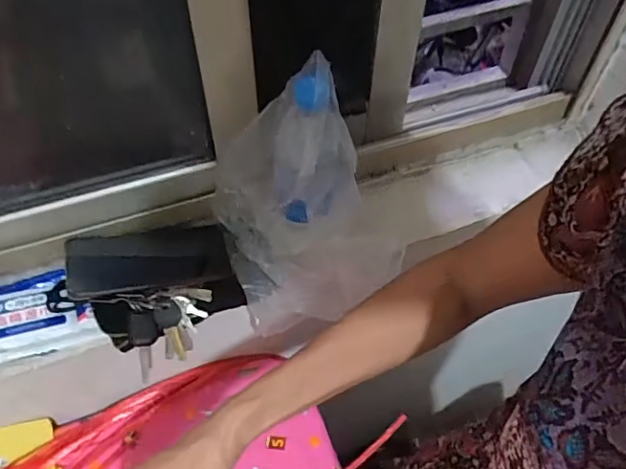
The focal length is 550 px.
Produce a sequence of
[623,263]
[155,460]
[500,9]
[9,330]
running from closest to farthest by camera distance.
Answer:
1. [623,263]
2. [155,460]
3. [9,330]
4. [500,9]

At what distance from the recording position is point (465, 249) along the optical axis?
44.0cm

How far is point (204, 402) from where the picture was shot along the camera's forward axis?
26.52 inches

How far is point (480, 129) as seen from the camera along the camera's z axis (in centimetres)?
70.5

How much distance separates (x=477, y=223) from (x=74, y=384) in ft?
1.70

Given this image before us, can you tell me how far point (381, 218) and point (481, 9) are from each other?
0.33 m

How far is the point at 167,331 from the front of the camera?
1.878ft

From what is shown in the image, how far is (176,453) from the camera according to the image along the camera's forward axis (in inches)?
14.66

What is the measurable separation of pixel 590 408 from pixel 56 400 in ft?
1.96

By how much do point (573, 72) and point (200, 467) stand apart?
0.64 m

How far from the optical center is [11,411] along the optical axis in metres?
0.62

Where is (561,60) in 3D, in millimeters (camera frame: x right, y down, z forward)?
(319, -222, 721)

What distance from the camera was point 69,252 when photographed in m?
0.61

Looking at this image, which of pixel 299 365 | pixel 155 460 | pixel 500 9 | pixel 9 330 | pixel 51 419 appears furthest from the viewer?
pixel 500 9

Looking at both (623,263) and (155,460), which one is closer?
(623,263)

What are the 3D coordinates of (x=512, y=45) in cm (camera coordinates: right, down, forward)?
(29.1, -27.4, 82.1)

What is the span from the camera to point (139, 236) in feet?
2.06

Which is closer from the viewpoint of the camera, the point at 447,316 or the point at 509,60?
the point at 447,316

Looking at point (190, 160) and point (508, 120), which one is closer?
point (190, 160)

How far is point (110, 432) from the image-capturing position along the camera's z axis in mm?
636

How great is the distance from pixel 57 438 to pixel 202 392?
17.3 centimetres

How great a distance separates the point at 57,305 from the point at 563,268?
491mm

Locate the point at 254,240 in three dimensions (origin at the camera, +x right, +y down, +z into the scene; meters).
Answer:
(-0.063, 0.008, 0.587)
